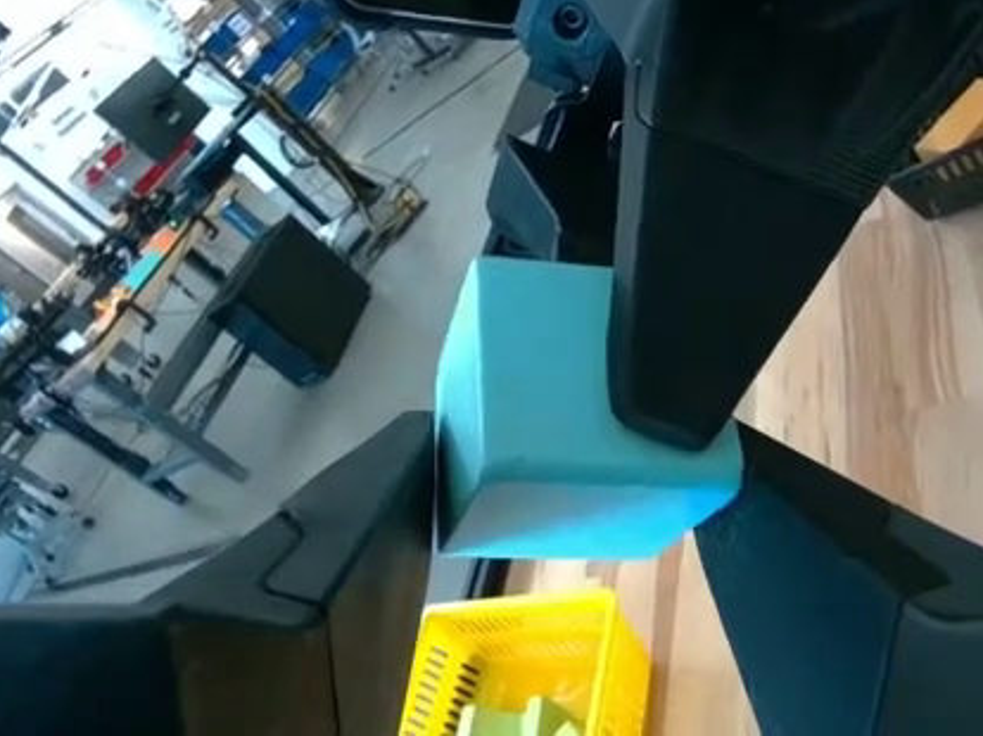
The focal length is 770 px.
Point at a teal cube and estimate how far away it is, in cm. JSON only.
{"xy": [552, 416], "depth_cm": 8.2}
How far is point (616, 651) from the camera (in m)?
0.389
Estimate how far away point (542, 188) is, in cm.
14.1
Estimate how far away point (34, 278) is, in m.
4.361
